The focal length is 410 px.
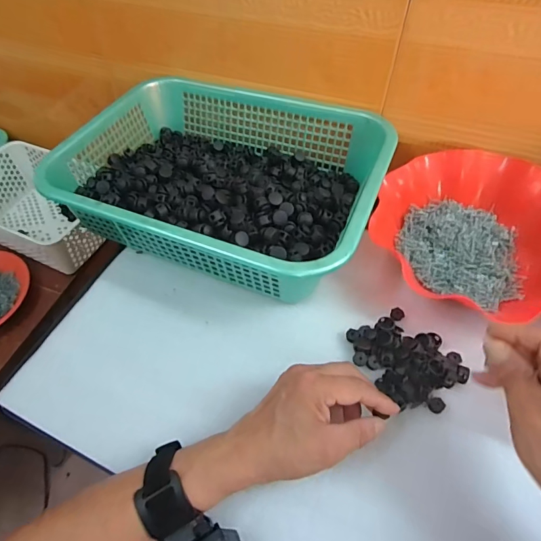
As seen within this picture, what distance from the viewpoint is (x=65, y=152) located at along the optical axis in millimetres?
501

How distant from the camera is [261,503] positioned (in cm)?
35.1

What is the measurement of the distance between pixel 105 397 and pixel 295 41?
0.493 m

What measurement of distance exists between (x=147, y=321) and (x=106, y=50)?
48.4 centimetres

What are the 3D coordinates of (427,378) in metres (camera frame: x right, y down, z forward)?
(0.146, 0.101, 0.405)

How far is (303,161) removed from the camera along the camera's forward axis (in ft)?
1.947

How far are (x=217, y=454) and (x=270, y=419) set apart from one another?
5.0 centimetres

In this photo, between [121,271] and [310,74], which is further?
[310,74]

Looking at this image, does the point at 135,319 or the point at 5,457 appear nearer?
the point at 135,319

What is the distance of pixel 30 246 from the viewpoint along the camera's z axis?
0.799 m

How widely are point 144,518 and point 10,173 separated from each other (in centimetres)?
85.5

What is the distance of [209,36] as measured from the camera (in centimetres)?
57.8

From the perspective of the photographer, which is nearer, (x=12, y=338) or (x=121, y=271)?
(x=121, y=271)

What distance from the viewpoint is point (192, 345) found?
0.448 meters

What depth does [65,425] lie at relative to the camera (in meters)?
0.409

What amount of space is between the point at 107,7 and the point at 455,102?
20.10 inches

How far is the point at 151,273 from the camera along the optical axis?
496 mm

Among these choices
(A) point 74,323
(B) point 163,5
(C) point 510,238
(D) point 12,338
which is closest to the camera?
(A) point 74,323

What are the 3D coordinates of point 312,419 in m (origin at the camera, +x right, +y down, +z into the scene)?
(0.031, 0.117, 0.329)

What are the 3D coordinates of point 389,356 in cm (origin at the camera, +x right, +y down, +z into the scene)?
(11.5, 8.4, 41.8)

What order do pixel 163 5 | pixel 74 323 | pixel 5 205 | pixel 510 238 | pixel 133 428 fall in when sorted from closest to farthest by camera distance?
pixel 133 428 < pixel 74 323 < pixel 510 238 < pixel 163 5 < pixel 5 205

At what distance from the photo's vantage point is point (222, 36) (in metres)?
0.570

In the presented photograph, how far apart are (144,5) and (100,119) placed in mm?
182
